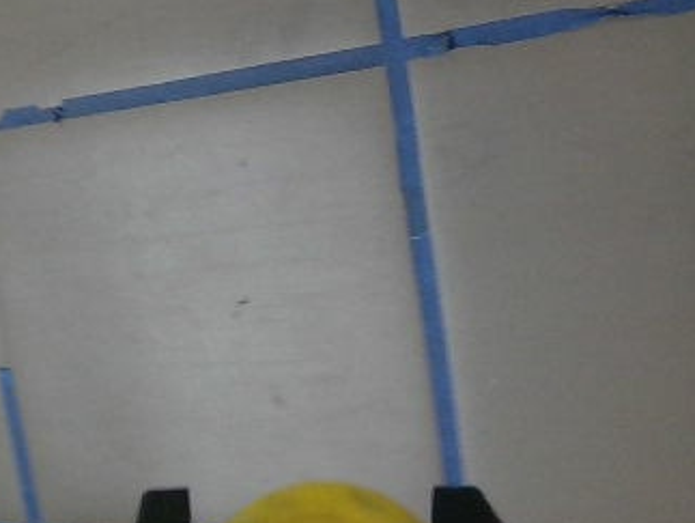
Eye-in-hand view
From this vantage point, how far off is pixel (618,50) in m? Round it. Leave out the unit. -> 0.42
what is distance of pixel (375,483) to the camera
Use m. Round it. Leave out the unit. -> 0.50
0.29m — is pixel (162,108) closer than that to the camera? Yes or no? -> no
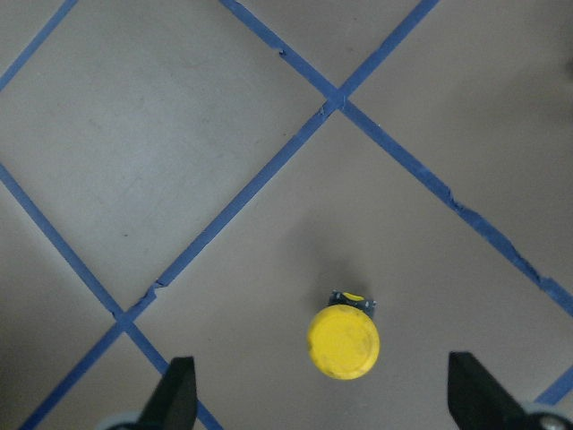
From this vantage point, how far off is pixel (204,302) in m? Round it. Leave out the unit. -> 0.32
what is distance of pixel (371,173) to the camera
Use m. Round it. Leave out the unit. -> 0.30
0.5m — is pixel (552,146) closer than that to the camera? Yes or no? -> yes
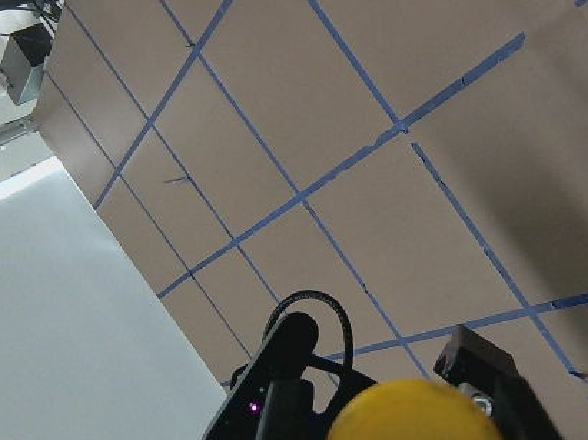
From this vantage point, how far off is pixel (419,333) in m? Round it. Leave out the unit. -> 0.86
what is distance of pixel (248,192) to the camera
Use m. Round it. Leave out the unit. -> 0.99
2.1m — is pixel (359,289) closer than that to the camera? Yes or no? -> yes
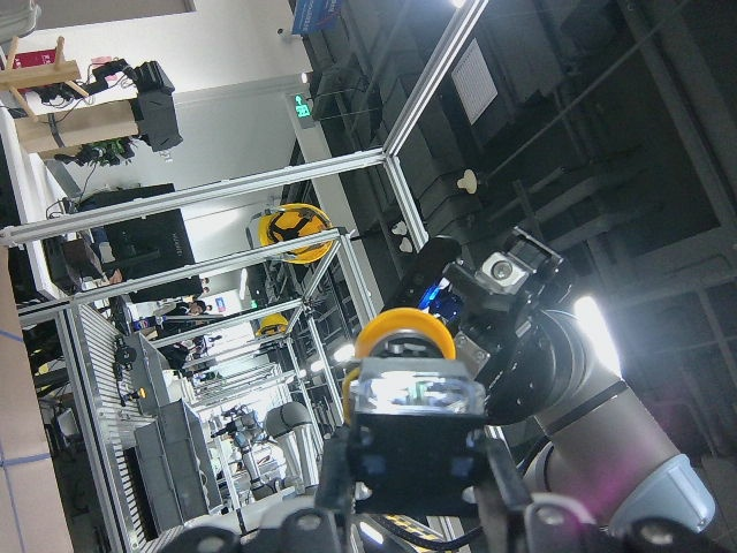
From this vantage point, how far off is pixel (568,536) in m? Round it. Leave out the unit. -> 0.10
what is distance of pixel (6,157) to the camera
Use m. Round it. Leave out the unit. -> 1.77
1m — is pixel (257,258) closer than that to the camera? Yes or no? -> no
